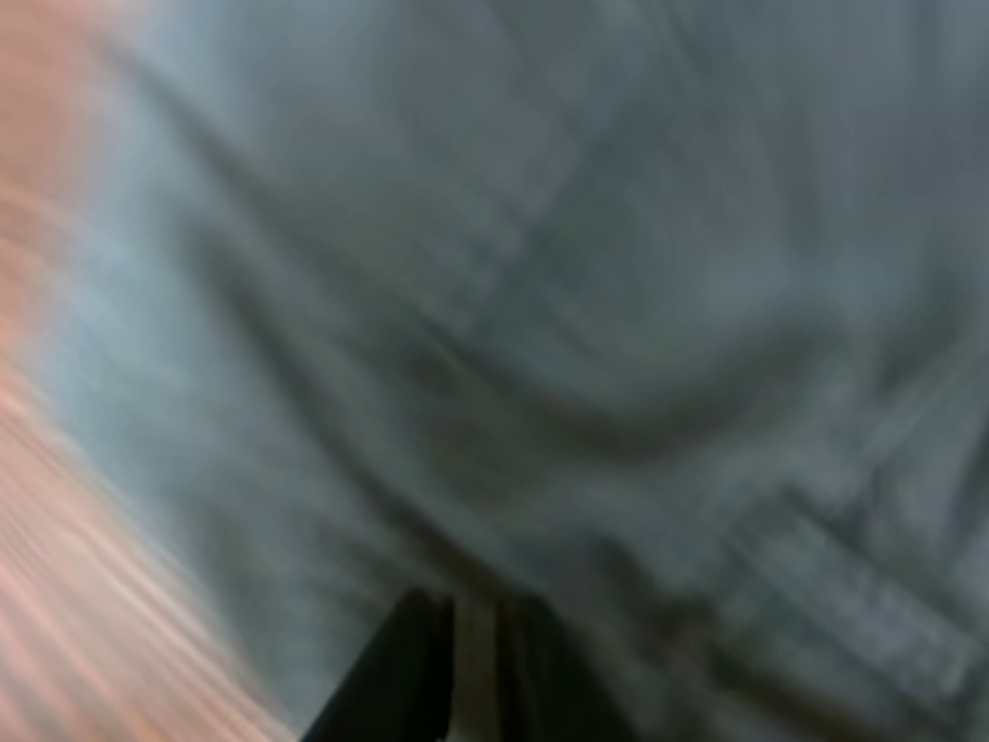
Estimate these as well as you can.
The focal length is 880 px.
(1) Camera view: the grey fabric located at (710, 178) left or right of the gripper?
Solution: right
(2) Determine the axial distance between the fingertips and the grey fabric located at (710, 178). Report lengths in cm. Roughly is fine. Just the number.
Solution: 10
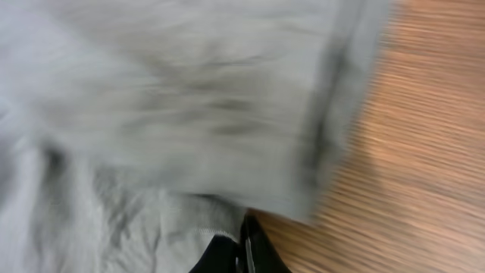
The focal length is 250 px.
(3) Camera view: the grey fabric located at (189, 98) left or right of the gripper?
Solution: left
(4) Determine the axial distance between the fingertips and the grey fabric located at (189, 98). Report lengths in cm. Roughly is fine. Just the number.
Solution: 7
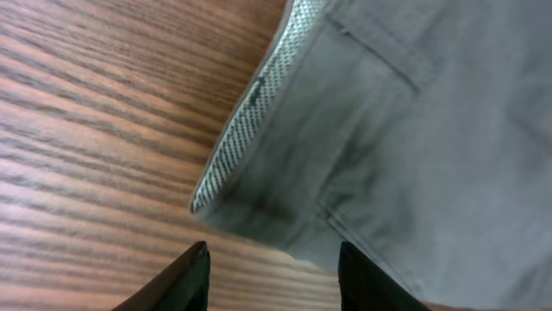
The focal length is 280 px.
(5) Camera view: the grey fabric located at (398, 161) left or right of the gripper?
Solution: right
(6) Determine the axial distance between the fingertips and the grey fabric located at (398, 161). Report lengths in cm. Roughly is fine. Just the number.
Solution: 5
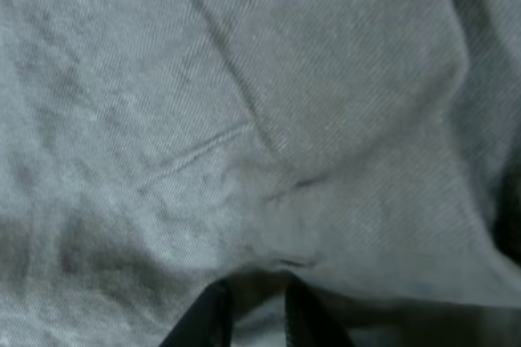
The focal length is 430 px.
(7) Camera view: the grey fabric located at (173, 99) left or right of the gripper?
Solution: left
